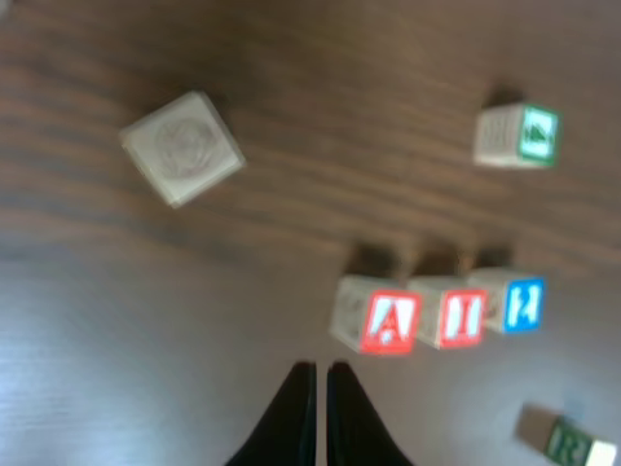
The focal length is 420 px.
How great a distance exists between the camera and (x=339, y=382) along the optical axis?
79 millimetres

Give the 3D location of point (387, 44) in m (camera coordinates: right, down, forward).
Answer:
(0.039, -0.095, 0.212)

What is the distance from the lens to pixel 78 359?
17.1 cm

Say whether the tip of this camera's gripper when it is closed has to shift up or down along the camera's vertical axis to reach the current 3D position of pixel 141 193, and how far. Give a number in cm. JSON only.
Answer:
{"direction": "up", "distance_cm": 5.0}

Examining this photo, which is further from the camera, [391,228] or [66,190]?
[391,228]

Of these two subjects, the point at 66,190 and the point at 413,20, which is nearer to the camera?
the point at 66,190

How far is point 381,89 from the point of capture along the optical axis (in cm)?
21.3

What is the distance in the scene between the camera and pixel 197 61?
0.575 feet

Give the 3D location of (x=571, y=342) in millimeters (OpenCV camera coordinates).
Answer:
(196, 82, 308)

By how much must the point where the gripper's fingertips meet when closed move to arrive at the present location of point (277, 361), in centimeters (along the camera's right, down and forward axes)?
(-1.7, 3.0, 11.4)

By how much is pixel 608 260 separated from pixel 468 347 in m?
0.148

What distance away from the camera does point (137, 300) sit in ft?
0.584

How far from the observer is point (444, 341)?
0.213m

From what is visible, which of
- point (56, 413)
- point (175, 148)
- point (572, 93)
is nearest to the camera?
point (175, 148)

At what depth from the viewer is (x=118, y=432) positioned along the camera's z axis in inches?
7.14

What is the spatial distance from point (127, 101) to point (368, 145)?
0.369 feet

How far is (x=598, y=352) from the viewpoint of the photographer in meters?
0.325

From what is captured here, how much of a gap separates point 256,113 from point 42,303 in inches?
4.58

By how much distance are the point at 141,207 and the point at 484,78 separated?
200 mm

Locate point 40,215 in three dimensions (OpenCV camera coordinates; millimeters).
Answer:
(-102, -7, 160)

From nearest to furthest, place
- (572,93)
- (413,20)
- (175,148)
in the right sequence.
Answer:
(175,148) → (413,20) → (572,93)

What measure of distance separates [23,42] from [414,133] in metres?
0.176

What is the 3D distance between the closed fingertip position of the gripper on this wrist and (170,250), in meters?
0.109

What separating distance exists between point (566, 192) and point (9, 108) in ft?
1.029

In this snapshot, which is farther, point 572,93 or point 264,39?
point 572,93

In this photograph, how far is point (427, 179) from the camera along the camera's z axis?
232 millimetres

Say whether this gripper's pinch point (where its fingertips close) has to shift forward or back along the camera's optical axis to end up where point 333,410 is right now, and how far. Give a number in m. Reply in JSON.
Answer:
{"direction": "back", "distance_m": 0.025}
